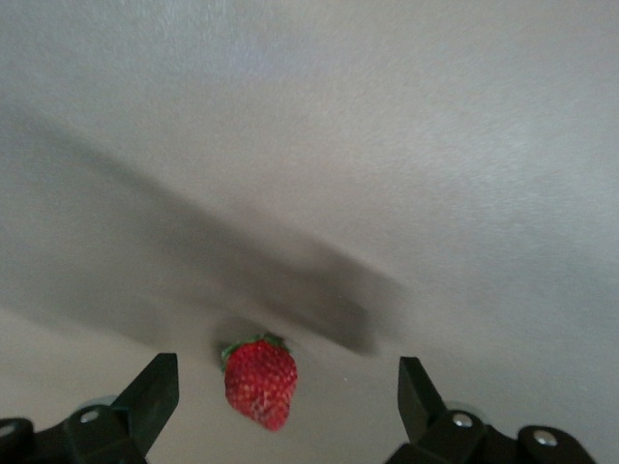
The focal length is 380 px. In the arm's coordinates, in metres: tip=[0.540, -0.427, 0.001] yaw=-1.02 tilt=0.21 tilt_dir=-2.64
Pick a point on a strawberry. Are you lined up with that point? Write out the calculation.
Strawberry: at (258, 364)
Spot straight below the gripper: (289, 377)
Offset right in the picture: about -0.011 m
Offset up in the picture: about 0.013 m
Picture right, in the arm's axes = (cos(yaw), sin(yaw)) = (cos(-1.02), sin(-1.02)) = (0.523, -0.852)
Picture up, in the arm's axes = (-sin(yaw), cos(yaw)) = (0.852, 0.523)
Move = offset right * picture right + offset up * picture up = -0.011 * (0.523, -0.852) + 0.013 * (0.852, 0.523) = (0.005, 0.016) m
Target = tip + move = (0.540, -0.427) + (0.005, 0.016) = (0.545, -0.411) m
Distance to move = sqrt(0.005^2 + 0.016^2) = 0.017 m
Lined up (within 0.02 m)? 0.017 < 0.02, so yes
